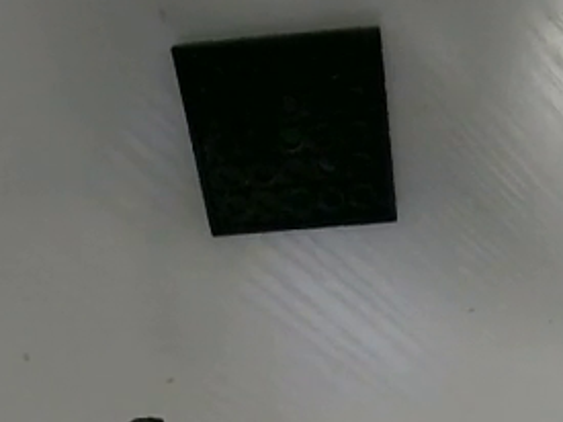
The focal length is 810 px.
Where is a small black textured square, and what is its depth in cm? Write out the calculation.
Position in the image: (287, 121)
Endpoints: (192, 141), (388, 124)
Apparent size = √((388 - 192)² + (141 - 124)²) = 197 px
Actual size ≈ 4.8 cm
Depth = focal length × actual size / apparent size = 810 × 4.8 / 197 = 19.7 cm
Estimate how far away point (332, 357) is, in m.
0.23
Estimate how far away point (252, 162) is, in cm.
19.8
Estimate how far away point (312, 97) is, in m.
0.19
